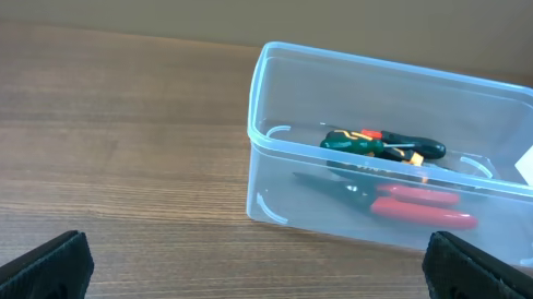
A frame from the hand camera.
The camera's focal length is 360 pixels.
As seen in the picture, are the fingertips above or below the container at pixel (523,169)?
Below
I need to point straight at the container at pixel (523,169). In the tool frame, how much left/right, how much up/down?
Right: 287 mm; down: 142 mm
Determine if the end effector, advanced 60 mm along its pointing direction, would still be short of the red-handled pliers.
Yes
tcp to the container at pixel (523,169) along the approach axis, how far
Around 253 mm
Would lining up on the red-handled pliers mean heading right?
Yes
